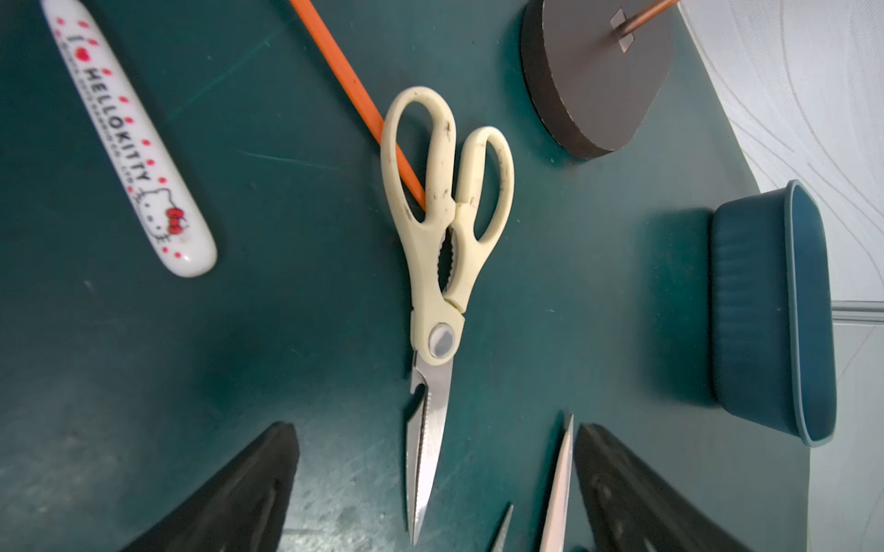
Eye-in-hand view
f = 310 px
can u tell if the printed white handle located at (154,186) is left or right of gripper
left
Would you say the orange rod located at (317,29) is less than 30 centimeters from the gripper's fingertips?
yes
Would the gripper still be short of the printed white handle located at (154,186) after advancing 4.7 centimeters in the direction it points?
no
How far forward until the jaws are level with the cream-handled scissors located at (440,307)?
59 millimeters
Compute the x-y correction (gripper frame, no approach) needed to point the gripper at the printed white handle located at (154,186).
left: 86 millimeters / up: 66 millimeters
